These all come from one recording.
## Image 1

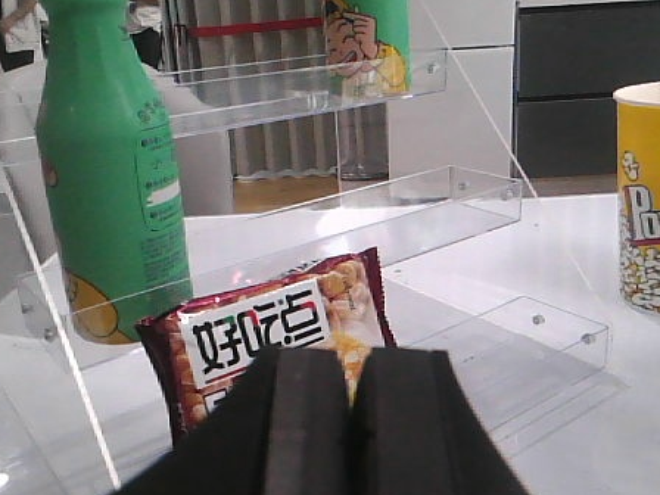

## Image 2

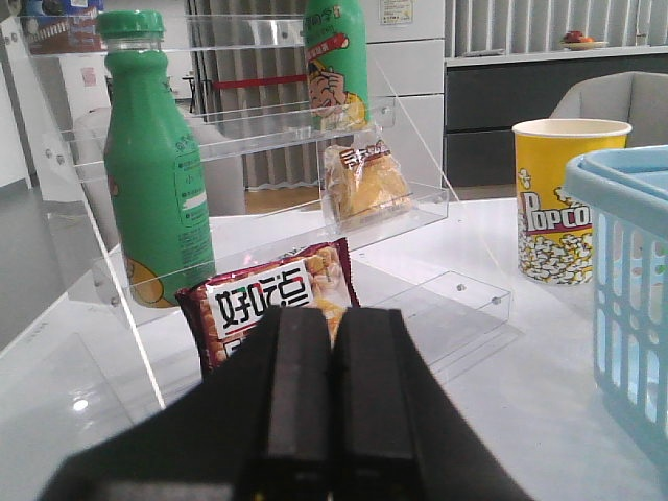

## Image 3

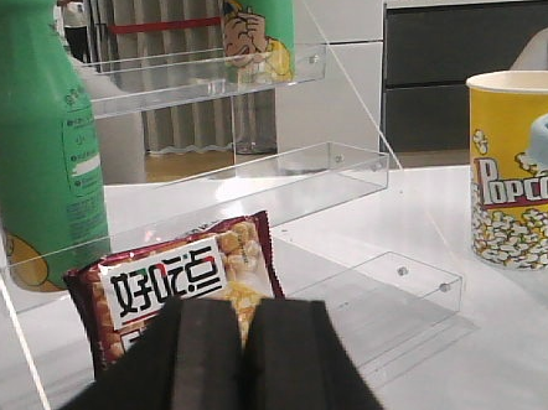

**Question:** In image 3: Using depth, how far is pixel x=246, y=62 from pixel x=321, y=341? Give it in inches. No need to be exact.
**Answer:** roughly 18 inches

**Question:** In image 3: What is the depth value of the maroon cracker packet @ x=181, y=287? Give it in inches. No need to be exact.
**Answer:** Maybe 14 inches.

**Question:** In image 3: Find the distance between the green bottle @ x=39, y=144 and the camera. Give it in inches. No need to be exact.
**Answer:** That's 14 inches.

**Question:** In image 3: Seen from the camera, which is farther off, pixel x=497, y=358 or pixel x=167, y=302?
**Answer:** It's pixel x=497, y=358.

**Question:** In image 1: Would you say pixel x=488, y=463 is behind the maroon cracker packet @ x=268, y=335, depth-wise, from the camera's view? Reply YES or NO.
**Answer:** NO

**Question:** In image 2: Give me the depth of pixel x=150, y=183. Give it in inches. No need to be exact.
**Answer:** Looks like 14 inches.

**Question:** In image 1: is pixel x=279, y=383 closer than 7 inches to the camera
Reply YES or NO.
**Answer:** YES

